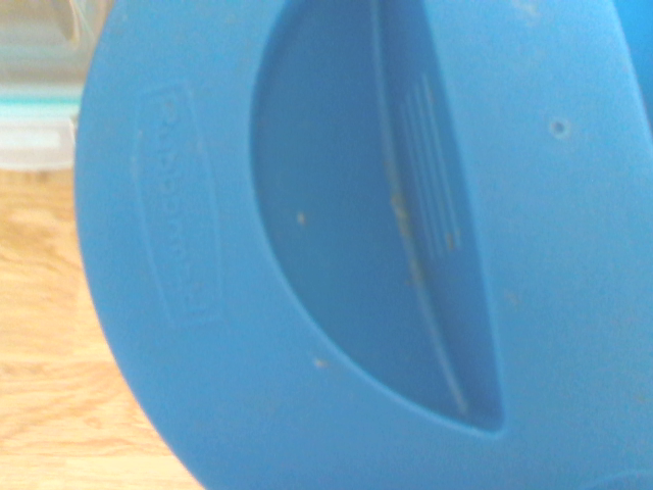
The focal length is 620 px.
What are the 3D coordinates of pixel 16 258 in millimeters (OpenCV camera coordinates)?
(-179, 7, 361)

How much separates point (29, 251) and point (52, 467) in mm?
122

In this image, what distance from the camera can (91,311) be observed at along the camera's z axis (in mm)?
362

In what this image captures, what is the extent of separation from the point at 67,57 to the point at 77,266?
119 mm

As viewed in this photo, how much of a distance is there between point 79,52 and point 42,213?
10.2cm

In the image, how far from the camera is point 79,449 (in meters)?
0.350

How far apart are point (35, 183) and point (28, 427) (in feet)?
0.459

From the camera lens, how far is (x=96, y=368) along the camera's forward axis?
35.7 cm

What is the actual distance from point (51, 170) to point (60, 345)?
0.103 m

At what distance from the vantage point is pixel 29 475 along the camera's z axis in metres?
0.345

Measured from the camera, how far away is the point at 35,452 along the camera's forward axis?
0.347 metres

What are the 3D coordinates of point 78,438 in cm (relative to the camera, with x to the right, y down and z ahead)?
(-13.9, 10.8, 35.1)

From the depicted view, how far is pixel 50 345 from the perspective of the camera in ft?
1.170

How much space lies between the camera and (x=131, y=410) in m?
0.356

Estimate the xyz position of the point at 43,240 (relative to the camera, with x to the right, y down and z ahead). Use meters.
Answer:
(-0.165, -0.004, 0.364)

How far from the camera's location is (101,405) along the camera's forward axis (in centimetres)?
35.5

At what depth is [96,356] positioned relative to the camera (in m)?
0.358
